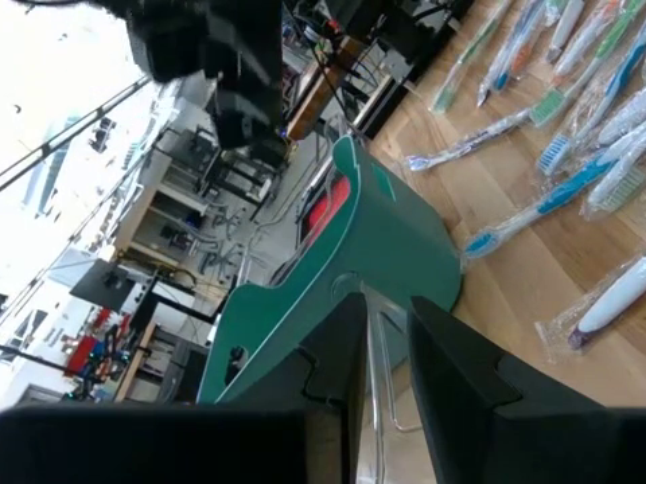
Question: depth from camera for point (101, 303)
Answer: ~3.508 m

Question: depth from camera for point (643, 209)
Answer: ~0.230 m

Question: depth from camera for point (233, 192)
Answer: ~4.487 m

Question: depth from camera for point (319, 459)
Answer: ~0.040 m

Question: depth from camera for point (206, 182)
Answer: ~4.400 m

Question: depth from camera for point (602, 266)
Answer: ~0.239 m

